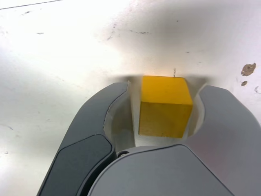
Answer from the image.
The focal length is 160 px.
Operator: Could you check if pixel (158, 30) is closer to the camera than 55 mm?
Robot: No
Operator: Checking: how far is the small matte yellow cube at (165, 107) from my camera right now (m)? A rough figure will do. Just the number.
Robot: 0.12
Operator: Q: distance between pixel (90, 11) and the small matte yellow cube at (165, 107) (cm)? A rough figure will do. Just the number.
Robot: 9
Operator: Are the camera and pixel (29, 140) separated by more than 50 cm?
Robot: No
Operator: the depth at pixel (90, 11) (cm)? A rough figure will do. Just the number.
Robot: 12
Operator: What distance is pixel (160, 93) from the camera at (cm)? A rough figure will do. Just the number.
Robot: 12
